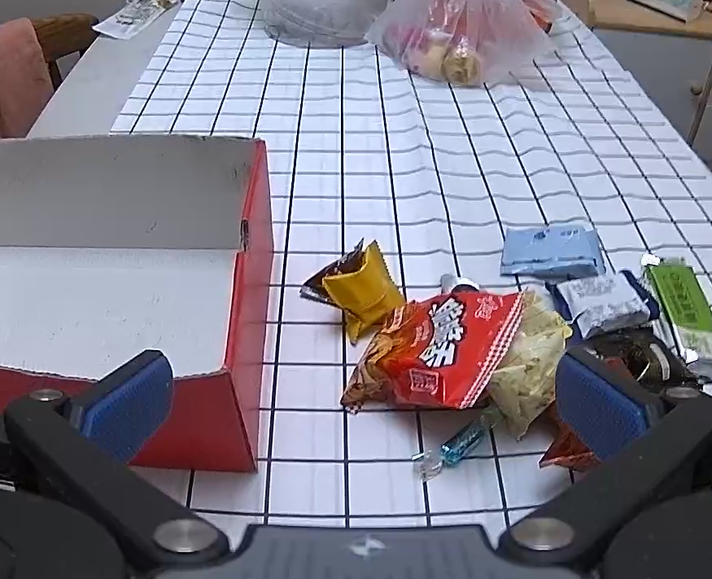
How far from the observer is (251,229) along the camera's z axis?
0.372 meters

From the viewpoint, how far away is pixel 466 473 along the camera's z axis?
366mm

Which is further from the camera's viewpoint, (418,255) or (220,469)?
(418,255)

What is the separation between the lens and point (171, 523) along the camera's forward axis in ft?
0.213

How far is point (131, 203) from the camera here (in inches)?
18.32

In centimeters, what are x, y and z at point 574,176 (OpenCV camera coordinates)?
(22.6, -11.3, 59.2)

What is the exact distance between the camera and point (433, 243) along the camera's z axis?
0.517 metres

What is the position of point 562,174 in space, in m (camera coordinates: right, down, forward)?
(0.213, -0.115, 0.594)

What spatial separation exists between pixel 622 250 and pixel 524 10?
1.092ft

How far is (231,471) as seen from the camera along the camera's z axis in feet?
1.188

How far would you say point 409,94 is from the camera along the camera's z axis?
2.282 ft

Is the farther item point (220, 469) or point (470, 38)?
point (470, 38)

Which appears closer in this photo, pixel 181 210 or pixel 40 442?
pixel 40 442

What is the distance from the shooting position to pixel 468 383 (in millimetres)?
343

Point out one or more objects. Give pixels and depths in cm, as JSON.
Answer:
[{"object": "green bar", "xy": [686, 316], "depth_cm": 43.2}, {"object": "yellow packet", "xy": [364, 291], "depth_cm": 42.6}, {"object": "blue pack", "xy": [552, 251], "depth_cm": 48.8}, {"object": "red chip bag", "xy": [442, 348], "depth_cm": 36.1}, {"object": "cluttered cabinet", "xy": [706, 51], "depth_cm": 92.0}]

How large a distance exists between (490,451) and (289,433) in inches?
5.07

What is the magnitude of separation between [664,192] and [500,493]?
39.4 cm

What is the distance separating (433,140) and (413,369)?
1.132 ft
